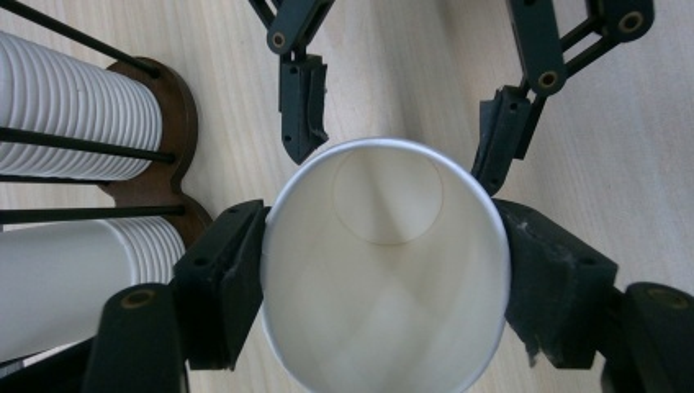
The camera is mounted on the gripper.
- the point at (205, 257) depth: 7 centimeters
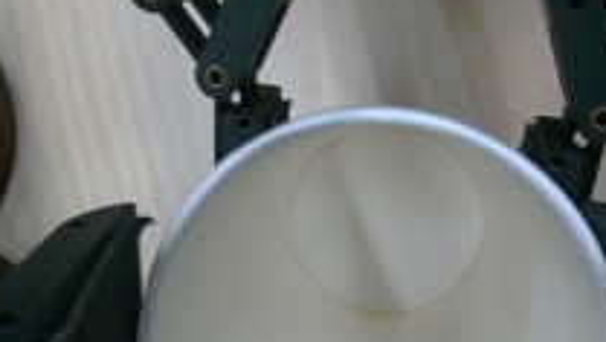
- the point at (169, 120) depth: 25 centimeters
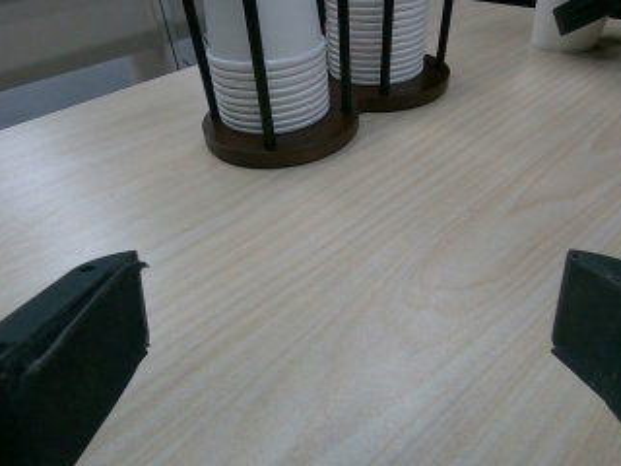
- the point at (173, 164) depth: 27 centimeters
